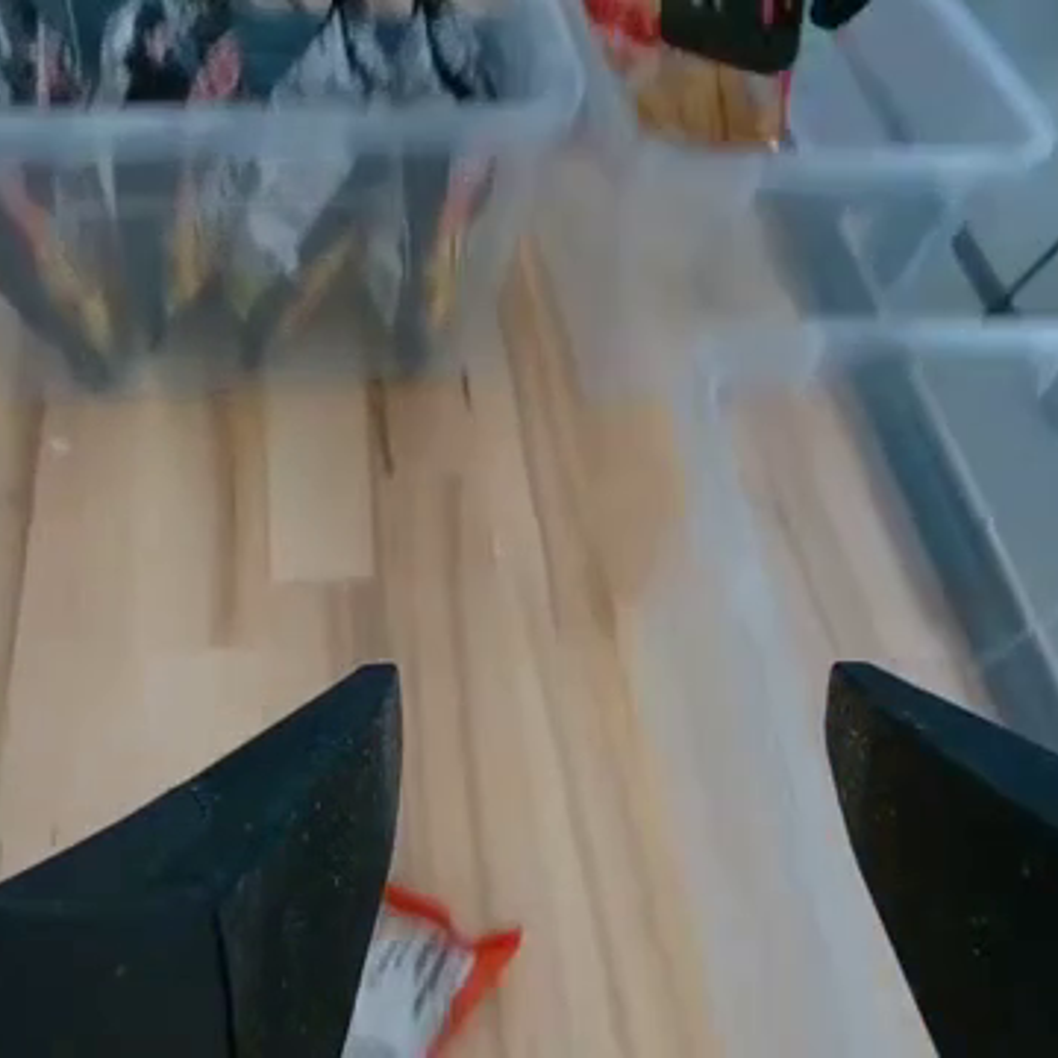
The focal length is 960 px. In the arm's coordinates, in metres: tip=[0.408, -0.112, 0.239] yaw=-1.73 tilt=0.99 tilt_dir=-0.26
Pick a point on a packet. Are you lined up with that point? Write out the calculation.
Packet: at (430, 974)
Where the gripper would land, going straight down: (459, 1029)
Error right in the picture ≈ -0.011 m
Error up in the picture ≈ 0.011 m
Picture right, in the arm's axes = (cos(yaw), sin(yaw)) = (cos(-1.73), sin(-1.73)) = (-0.159, -0.987)
Picture up, in the arm's axes = (-sin(yaw), cos(yaw)) = (0.987, -0.159)
Move = error right × picture right + error up × picture up = -0.011 × (-0.159, -0.987) + 0.011 × (0.987, -0.159) = (0.013, 0.009) m
Goal = tip + move = (0.408, -0.112) + (0.013, 0.009) = (0.421, -0.103) m
Distance to move = √(0.013² + 0.009²) = 0.016 m
Lined up (within 0.02 m)? 0.016 < 0.02, so yes
